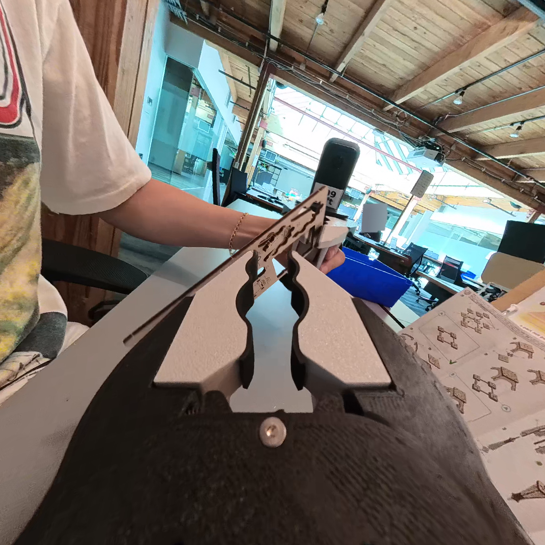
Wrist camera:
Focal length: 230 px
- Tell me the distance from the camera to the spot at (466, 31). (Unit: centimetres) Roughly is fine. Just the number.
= 273
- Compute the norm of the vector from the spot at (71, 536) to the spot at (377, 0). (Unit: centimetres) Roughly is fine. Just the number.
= 443
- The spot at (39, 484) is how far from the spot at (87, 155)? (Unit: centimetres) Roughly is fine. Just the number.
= 31
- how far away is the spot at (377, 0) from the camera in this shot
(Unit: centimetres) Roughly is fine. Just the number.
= 272
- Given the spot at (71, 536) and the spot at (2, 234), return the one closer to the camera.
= spot at (71, 536)
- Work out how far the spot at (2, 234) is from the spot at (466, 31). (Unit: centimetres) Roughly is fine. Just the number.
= 458
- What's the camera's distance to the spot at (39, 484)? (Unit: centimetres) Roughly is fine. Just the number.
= 13
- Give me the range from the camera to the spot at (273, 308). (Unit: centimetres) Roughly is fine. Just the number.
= 42
